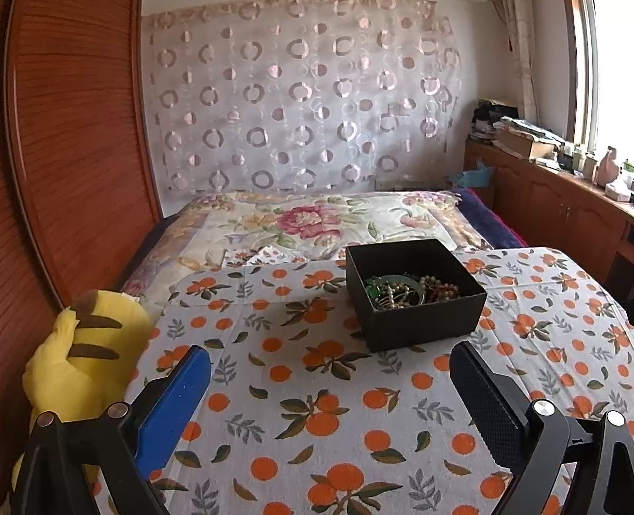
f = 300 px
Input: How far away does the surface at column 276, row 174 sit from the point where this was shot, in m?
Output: 2.12 meters
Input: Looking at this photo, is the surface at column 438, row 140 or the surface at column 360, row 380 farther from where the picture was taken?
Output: the surface at column 438, row 140
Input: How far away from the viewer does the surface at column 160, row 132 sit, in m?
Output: 1.86 meters
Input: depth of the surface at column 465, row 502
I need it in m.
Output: 0.14 meters
